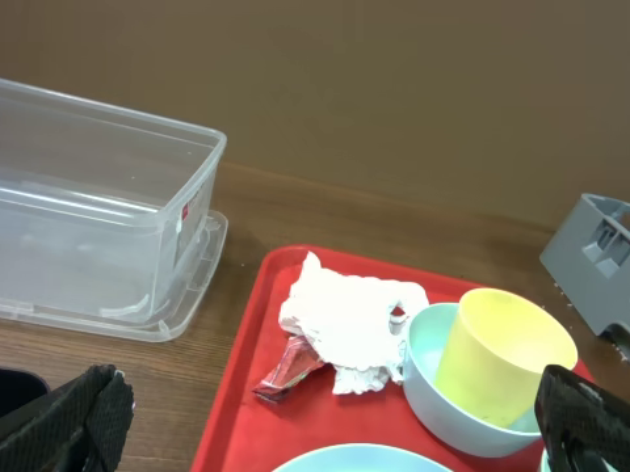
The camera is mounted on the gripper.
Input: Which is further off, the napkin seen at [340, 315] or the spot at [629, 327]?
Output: The spot at [629, 327]
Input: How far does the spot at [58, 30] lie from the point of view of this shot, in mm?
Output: 543 mm
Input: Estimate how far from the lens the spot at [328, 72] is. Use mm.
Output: 555 mm
